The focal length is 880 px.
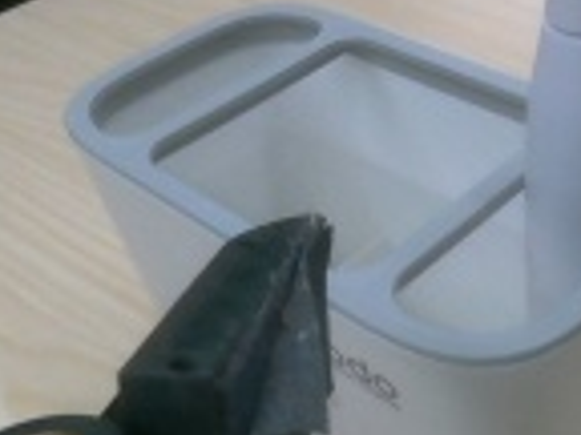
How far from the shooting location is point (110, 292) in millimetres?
351

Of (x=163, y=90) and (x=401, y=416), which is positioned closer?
(x=401, y=416)

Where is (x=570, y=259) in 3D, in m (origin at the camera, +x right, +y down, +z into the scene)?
(0.055, 0.008, 0.166)

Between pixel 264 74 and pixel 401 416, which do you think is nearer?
pixel 401 416

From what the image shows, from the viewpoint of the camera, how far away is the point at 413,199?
0.258m

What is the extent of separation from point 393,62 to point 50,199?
8.60 inches

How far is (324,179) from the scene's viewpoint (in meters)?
0.276

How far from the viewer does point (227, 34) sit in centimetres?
25.4

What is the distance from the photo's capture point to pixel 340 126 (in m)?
0.256

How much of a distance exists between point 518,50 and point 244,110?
0.244 metres

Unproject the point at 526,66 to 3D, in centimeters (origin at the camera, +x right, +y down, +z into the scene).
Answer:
(11.4, -7.4, 41.5)

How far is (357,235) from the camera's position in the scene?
28.4cm

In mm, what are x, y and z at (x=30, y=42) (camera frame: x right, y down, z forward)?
(-140, -98, 530)

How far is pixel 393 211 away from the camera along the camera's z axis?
26.8 centimetres

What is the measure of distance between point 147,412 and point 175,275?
153mm

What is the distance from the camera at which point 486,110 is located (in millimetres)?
212

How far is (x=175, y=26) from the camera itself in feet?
1.690

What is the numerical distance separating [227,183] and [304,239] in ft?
0.453

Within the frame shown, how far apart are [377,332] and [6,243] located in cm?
26.8

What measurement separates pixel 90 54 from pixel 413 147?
303mm
